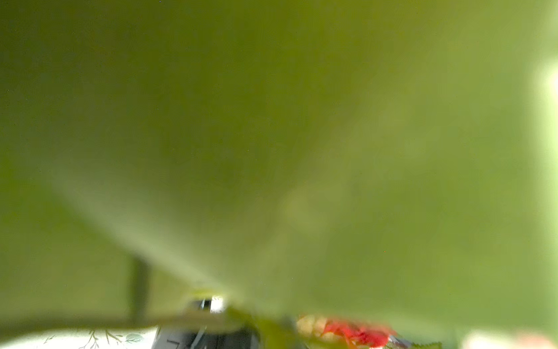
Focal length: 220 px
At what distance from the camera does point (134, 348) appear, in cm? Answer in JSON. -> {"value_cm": 33.5}
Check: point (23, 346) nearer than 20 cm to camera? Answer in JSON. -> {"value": false}
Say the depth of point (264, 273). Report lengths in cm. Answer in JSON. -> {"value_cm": 9.6}
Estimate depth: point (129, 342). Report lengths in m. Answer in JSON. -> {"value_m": 0.338}
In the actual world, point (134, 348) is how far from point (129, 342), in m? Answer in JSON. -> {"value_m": 0.012}
